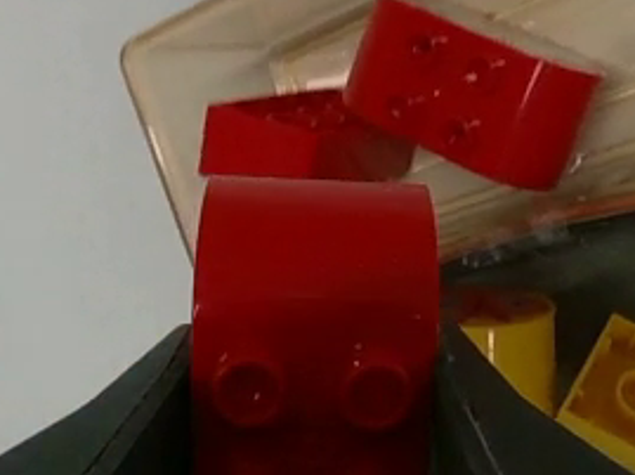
**More than 0.5 m between the camera and pixel x=586, y=324? (Y/N)**
N

**More than 0.12 m between the camera and pixel x=393, y=140? (Y/N)**
Y

**More than 0.06 m between the camera and pixel x=164, y=379? (Y/N)**
Y

**More than 0.3 m between the camera and pixel x=324, y=265? (Y/N)**
N

**More than 0.16 m between the camera and pixel x=270, y=291? (Y/N)**
N

**More than 0.12 m between the camera and pixel x=539, y=74? (Y/N)**
Y

**Need depth of pixel x=270, y=109 from the camera. (in meters)**
0.237 m

